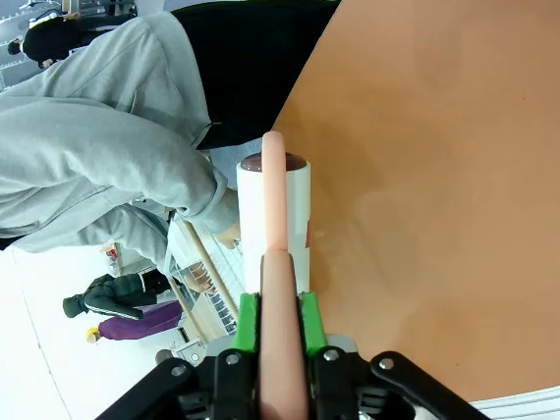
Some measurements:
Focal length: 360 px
Operator: Find the distance between the spot at pixel 431,255 and the camera. Give it in millimetres. A rough figure will do. Leave out the unit.
Robot: 446
Operator: Camera-to-spot at pixel 139,292 range? Give it in millimetres. A rough figure will do. Leave out the unit.
Robot: 3461
Operator: Does the spot at pixel 127,328 appear deeper in the image than the spot at pixel 542,259?
Robot: yes
Operator: Compared to the spot at pixel 465,372, how much farther from the lens is the spot at pixel 171,306? Give it in millimetres. A rough figure will do. Leave out the unit.
Robot: 3818
